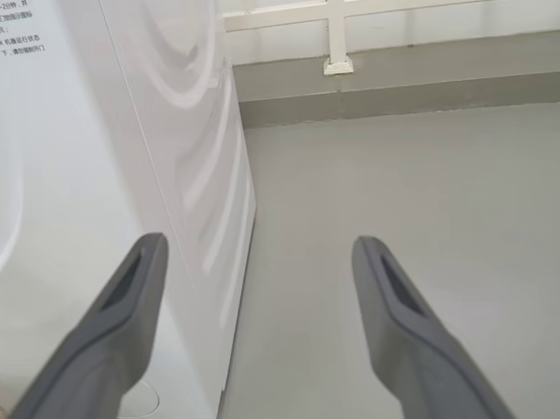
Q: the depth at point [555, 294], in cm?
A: Looking through the camera, point [555, 294] is about 58.2 cm away.
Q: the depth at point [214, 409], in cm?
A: Looking through the camera, point [214, 409] is about 49.2 cm away.
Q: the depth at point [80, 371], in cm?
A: Looking through the camera, point [80, 371] is about 6.2 cm away.
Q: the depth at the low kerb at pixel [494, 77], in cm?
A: Looking through the camera, the low kerb at pixel [494, 77] is about 95.1 cm away.
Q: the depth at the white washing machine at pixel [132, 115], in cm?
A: Looking through the camera, the white washing machine at pixel [132, 115] is about 32.9 cm away.
